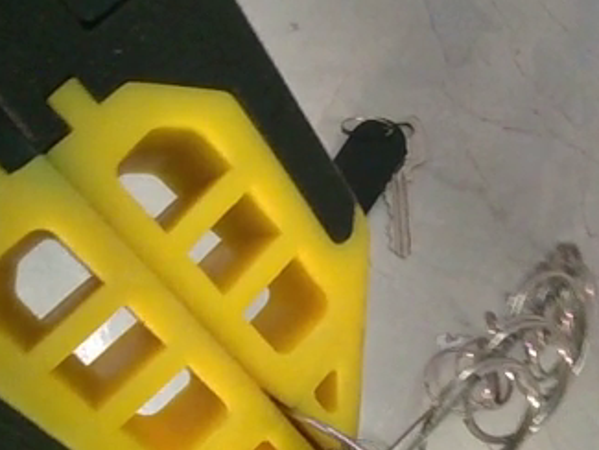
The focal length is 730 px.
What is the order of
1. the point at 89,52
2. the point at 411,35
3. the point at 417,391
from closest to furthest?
the point at 89,52
the point at 417,391
the point at 411,35

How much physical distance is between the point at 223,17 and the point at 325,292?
0.119 ft

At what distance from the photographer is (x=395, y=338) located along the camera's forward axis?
0.246 metres

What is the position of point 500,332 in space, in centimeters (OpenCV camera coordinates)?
(6.8, 3.6, 23.9)

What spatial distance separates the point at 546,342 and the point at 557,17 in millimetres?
123

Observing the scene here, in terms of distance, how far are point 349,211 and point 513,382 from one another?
0.164m

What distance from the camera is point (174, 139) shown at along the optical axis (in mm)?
81

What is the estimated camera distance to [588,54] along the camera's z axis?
0.261m

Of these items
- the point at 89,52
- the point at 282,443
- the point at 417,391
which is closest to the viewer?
the point at 89,52

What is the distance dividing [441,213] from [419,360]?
0.173ft

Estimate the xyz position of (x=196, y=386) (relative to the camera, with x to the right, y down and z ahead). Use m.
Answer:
(-0.013, 0.021, 0.094)

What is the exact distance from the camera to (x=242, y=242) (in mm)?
92

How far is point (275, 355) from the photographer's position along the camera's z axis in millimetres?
91

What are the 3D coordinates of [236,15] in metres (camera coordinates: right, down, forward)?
(-0.007, -0.022, 0.078)

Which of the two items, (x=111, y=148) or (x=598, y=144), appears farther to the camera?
(x=598, y=144)

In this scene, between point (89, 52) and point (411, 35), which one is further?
point (411, 35)

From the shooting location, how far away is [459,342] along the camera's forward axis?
241 mm

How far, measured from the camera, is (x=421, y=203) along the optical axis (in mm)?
258

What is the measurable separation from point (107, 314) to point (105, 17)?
0.100 feet

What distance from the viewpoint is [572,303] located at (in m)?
0.237

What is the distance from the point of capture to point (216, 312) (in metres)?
0.086

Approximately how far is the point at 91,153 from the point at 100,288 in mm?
14

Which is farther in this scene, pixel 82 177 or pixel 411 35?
pixel 411 35
